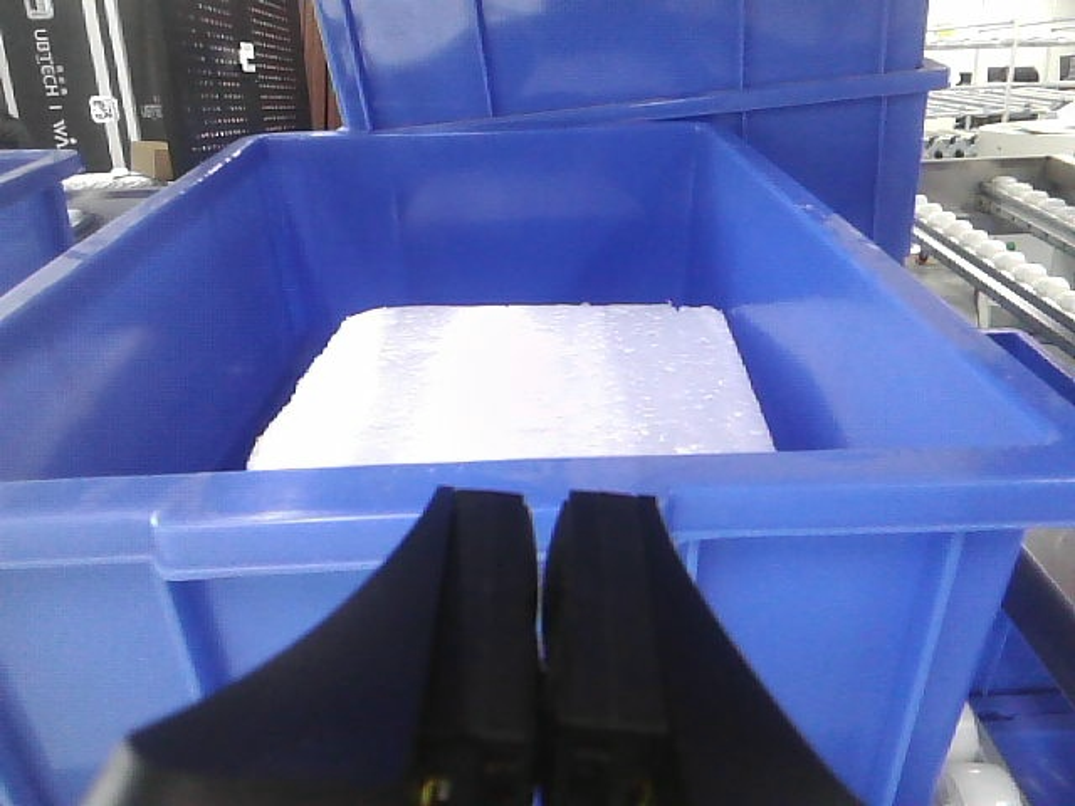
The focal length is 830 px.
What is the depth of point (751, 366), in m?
0.45
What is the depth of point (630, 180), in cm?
61.0
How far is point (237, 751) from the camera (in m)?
0.06
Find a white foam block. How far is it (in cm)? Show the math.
Pixel: (521, 385)
Opposite edges: (295, 389), (746, 373)
Size in pixels = √((746 − 295)² + (389 − 373)²) = 451 px
Actual size ≈ 25.0 cm
Depth = focal length × actual size ÷ size in pixels = 830 × 25.0 ÷ 451 = 46.0 cm
